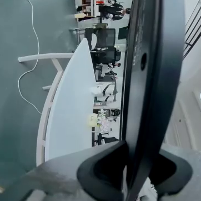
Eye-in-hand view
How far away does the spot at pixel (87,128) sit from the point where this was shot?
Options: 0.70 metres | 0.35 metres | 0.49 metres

0.70 metres

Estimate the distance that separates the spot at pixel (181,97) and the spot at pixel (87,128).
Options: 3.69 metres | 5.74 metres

5.74 metres

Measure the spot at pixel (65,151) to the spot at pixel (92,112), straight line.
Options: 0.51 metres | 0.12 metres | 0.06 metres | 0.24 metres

0.51 metres

